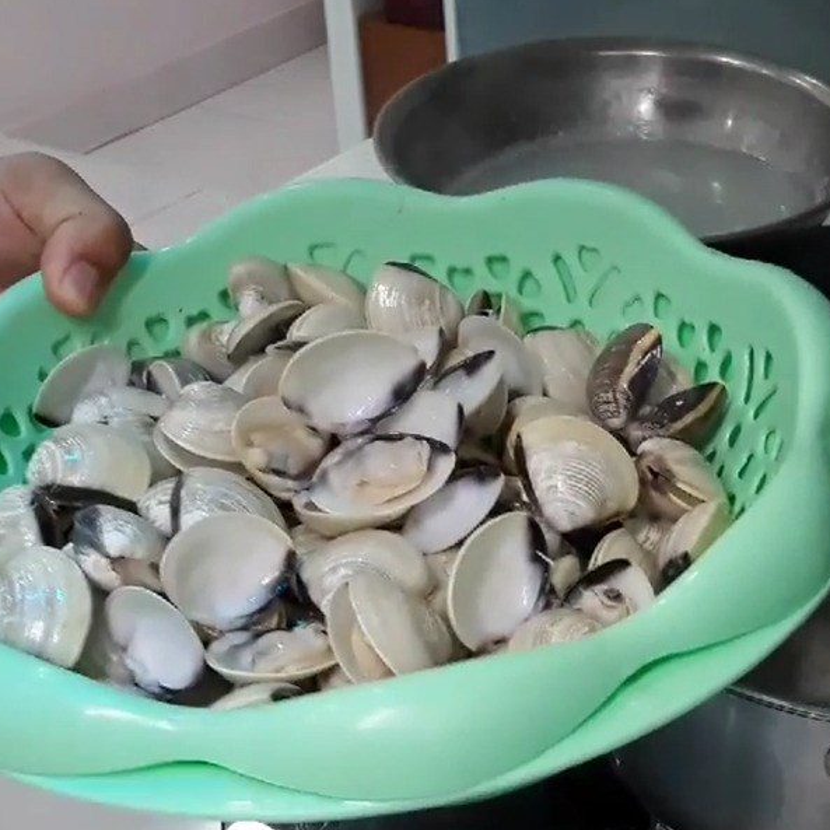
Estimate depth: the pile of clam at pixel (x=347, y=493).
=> Around 56.4 centimetres.
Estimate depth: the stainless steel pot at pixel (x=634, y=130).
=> Around 88.2 centimetres.
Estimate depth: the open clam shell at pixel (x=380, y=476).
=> Around 56.0 centimetres.
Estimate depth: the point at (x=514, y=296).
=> Around 63.5 centimetres.
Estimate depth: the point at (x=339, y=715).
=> Around 42.6 centimetres.
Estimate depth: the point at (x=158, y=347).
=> Around 65.0 centimetres.
